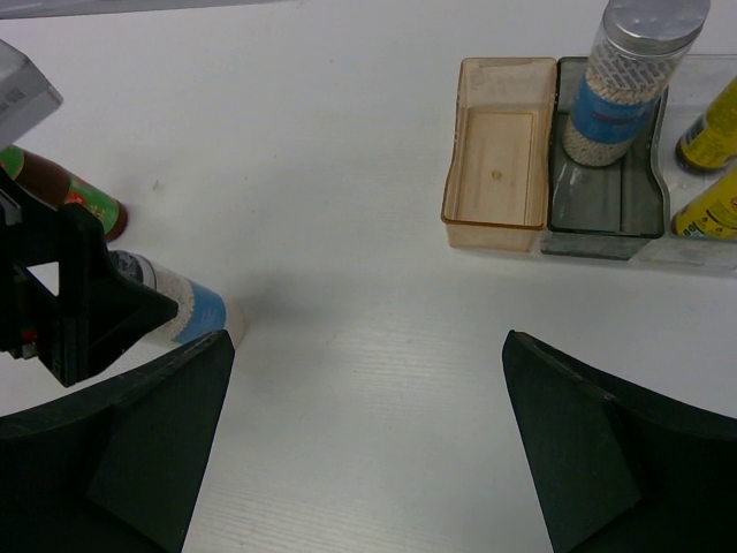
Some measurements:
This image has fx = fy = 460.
Operator: In this wrist-cam shot, is the yellow-labelled bottle at 707,146 on the left or the right side of the fingers?
Robot: right
Operator: Would moving the gripper 150 millimetres in its pointing direction leave it still before the yellow-labelled bottle at 707,146? Return a boolean.
Robot: true
